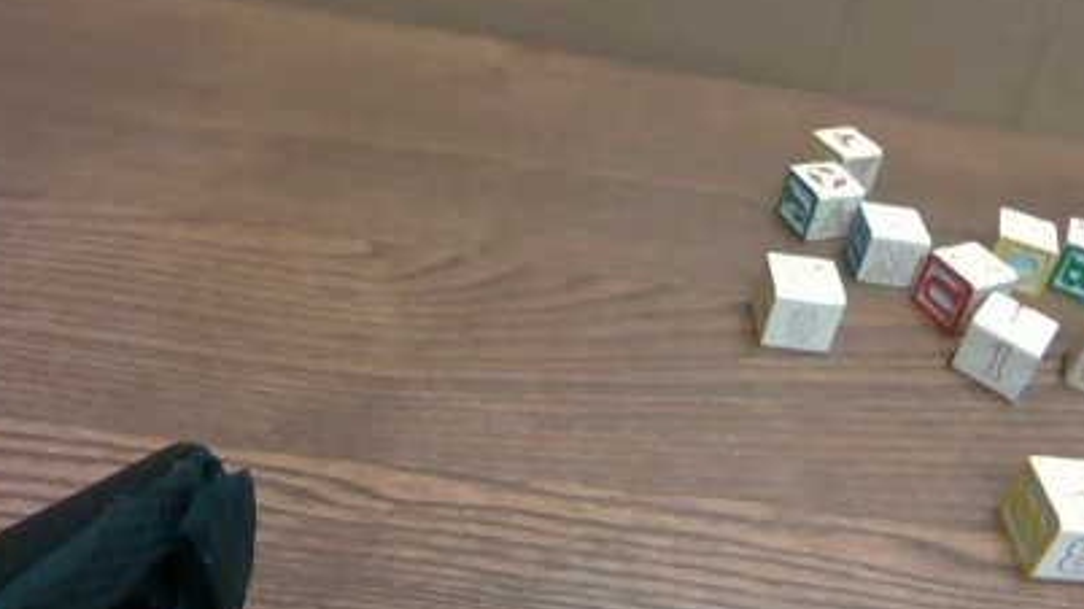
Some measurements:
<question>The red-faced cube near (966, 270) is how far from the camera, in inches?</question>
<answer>15.8</answer>
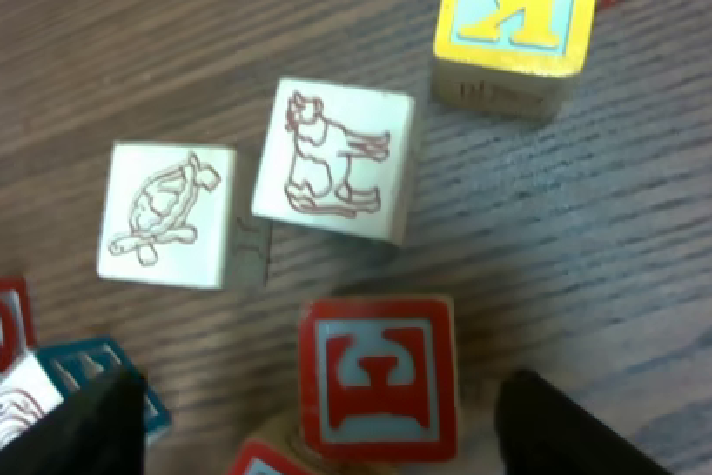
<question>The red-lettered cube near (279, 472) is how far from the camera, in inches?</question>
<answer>4.2</answer>
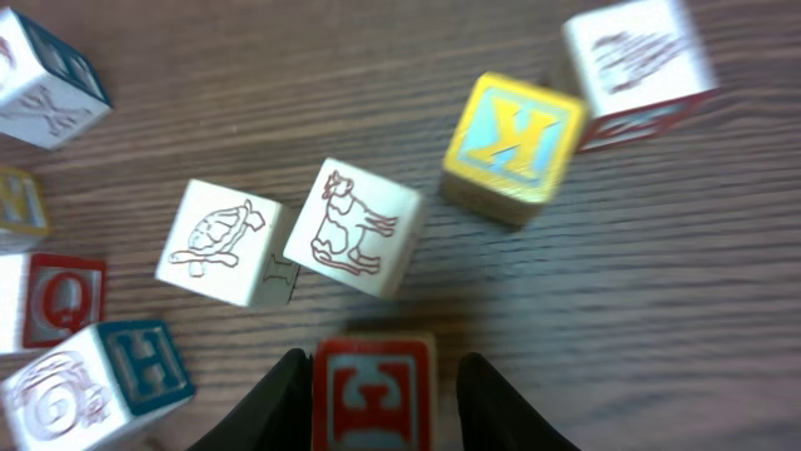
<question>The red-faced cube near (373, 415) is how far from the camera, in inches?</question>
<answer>3.3</answer>
